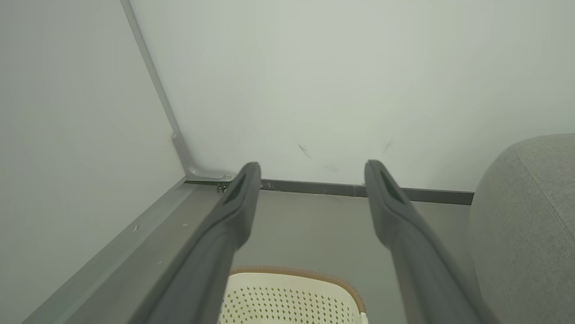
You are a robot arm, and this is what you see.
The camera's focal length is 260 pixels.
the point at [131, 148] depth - 915mm
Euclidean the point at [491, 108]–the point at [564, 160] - 349mm
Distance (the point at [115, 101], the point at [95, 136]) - 134mm
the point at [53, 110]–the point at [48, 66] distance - 108mm
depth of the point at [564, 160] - 361mm
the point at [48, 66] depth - 693mm
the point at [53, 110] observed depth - 701mm
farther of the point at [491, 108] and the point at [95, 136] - the point at [95, 136]
